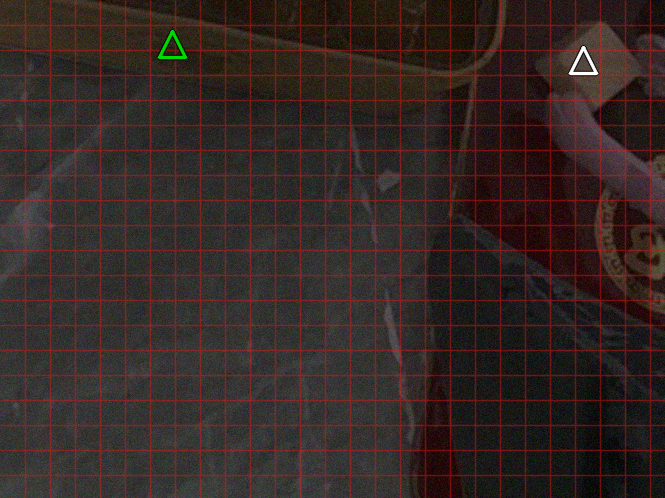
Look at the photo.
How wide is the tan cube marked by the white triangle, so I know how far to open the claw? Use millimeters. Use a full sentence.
The tan cube marked by the white triangle has a width of 27 mm.
